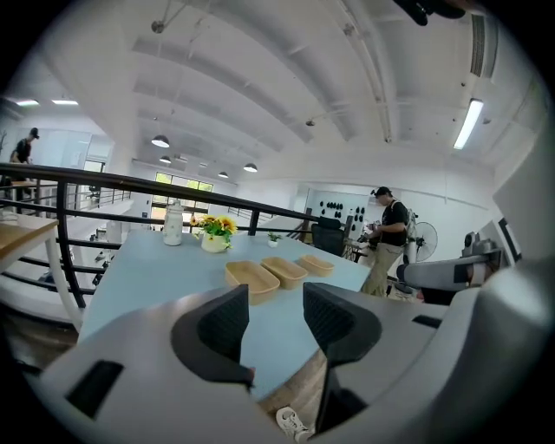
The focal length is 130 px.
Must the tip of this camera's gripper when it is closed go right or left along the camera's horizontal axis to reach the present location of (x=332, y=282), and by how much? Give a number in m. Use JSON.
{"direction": "right", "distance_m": 0.218}

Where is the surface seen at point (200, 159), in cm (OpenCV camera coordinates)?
(-356.1, -288.1, 524.9)

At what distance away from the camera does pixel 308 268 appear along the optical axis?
0.572m

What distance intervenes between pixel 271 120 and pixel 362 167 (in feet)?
9.813

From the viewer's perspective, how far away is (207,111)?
2.914m

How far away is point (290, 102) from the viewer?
260.9cm

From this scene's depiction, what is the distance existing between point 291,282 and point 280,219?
10.553 ft

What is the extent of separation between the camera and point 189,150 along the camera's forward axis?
462.6 centimetres

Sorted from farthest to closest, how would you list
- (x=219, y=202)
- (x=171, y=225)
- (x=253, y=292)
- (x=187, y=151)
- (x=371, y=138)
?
(x=187, y=151) > (x=371, y=138) > (x=219, y=202) > (x=171, y=225) > (x=253, y=292)

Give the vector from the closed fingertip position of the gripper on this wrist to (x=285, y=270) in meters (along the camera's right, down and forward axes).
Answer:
(0.024, 0.143, 0.397)

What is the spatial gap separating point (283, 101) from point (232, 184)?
4.734m

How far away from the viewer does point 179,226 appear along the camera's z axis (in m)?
0.480

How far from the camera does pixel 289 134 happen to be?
12.987ft

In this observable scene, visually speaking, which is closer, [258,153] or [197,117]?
[197,117]

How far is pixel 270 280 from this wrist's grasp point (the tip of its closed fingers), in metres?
0.292

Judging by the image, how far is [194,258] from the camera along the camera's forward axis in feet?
1.421

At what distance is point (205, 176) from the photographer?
5991 millimetres

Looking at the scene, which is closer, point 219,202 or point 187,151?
point 219,202

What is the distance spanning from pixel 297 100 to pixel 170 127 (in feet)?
13.838

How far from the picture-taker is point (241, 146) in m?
4.661

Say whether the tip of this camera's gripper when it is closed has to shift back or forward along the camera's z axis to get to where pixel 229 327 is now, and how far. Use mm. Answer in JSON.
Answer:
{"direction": "back", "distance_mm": 45}

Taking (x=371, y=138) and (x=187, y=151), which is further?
(x=187, y=151)

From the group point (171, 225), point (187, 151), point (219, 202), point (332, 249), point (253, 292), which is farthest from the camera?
point (187, 151)

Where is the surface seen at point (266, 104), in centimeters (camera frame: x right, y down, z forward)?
(-29.6, -313.2, 279.9)

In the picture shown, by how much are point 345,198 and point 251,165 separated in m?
3.973

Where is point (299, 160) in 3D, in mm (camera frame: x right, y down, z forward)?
(795, -2245, 4519)

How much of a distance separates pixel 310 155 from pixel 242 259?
464.4 cm
